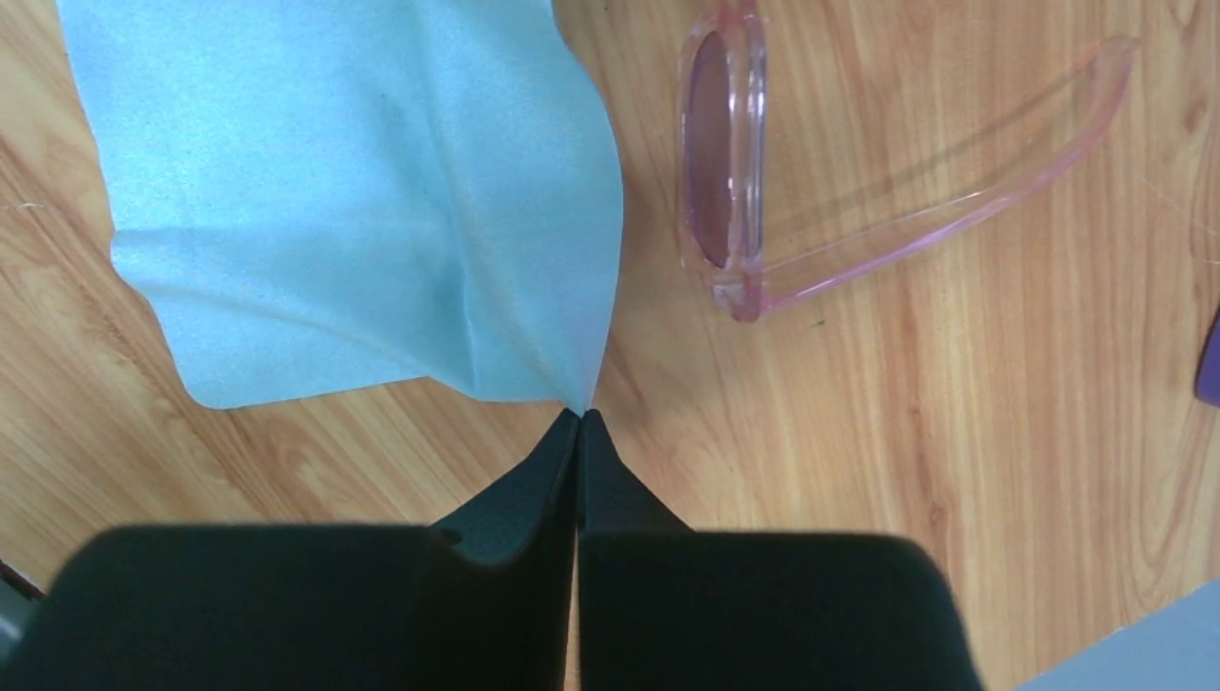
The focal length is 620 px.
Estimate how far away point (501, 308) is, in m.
0.148
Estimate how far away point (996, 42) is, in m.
0.171
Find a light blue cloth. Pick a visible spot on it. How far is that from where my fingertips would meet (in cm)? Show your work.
Where the fingertips would meet: at (579, 423), depth ≈ 14.9 cm
Light blue cloth: at (357, 151), depth ≈ 14.1 cm
Ahead = object depth − fingertip depth = 14.1 − 14.9 = -0.8 cm
Right of the fingertips ≈ -5.0 cm
Down from the fingertips ≈ -6.3 cm
Straight-line distance = √(ahead² + right² + down²) = √((-0.8)² + (-5.0)² + (-6.3)²) = 8.1 cm
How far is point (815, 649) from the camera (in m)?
0.030
